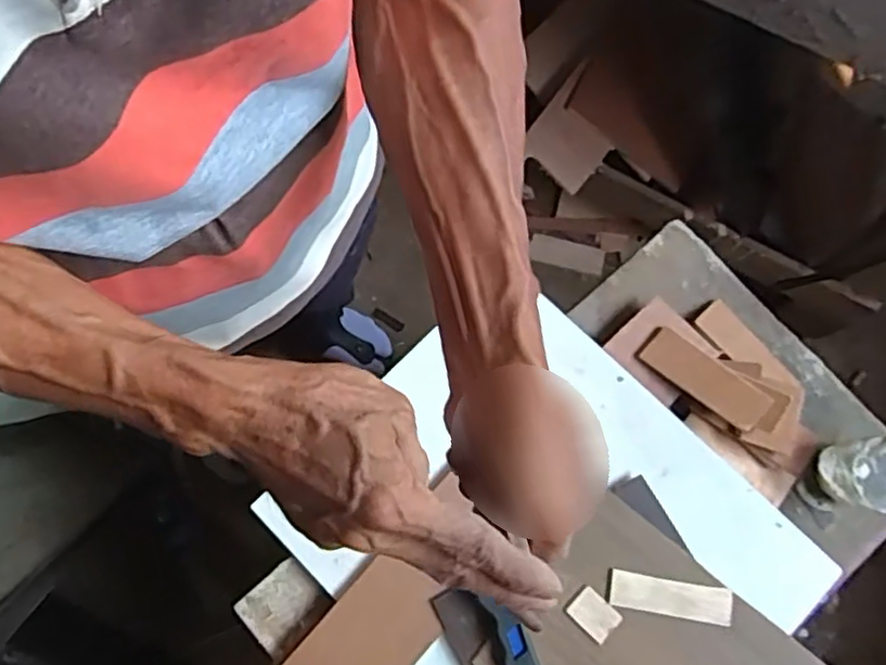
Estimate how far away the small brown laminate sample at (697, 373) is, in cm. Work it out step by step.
Opposite edges: (648, 337), (764, 419)
True size ≈ 13.1 cm
Size in pixels = √((764 - 648)² + (419 - 337)²) = 142 px
Focal length ≈ 700 px
Depth = focal length · true size / size in pixels = 700 · 13.1 / 142 = 64.6 cm
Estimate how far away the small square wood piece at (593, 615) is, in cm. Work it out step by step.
Opposite edges: (574, 596), (612, 632)
True size ≈ 4.5 cm
Size in pixels = √((612 - 574)² + (632 - 596)²) = 52 px
Depth = focal length · true size / size in pixels = 700 · 4.5 / 52 = 60.6 cm
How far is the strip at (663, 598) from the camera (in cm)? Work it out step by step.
Opposite edges: (608, 588), (733, 608)
True size ≈ 10.9 cm
Size in pixels = √((733 - 608)² + (608 - 588)²) = 127 px
Depth = focal length · true size / size in pixels = 700 · 10.9 / 127 = 60.1 cm
